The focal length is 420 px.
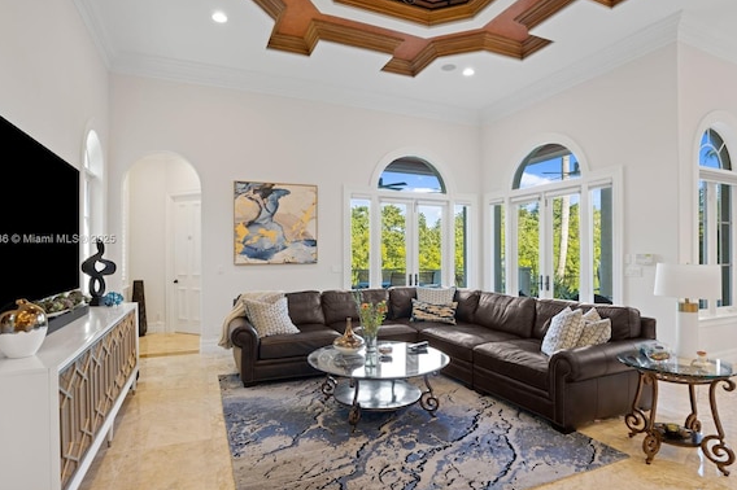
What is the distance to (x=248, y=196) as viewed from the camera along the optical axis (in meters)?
5.74

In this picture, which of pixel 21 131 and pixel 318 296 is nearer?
pixel 21 131

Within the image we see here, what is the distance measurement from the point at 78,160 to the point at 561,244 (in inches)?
226

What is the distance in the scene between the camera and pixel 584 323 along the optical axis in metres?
3.53

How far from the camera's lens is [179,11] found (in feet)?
13.6

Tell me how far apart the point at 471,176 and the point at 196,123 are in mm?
4412

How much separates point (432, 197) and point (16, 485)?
20.0 feet

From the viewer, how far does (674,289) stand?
10.3ft

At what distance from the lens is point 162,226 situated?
7131mm

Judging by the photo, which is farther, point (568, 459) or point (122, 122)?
point (122, 122)

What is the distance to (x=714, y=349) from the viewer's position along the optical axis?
15.9ft

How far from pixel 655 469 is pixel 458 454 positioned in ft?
3.86

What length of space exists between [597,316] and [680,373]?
36.2 inches

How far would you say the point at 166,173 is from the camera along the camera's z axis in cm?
714

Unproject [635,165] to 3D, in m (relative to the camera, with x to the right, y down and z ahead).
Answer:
(3.02, -0.91, 4.83)

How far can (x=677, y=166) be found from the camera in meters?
4.43

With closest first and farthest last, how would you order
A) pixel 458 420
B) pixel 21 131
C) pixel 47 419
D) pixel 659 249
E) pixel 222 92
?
pixel 47 419 < pixel 21 131 < pixel 458 420 < pixel 659 249 < pixel 222 92

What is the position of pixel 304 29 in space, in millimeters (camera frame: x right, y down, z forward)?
(-732, -2455, 4787)

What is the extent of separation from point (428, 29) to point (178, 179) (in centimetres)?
473

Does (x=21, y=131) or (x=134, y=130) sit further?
(x=134, y=130)

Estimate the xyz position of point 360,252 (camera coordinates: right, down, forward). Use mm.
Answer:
(-133, 107, 6540)

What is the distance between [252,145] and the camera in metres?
5.81

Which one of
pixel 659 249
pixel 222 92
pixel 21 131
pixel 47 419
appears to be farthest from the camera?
pixel 222 92
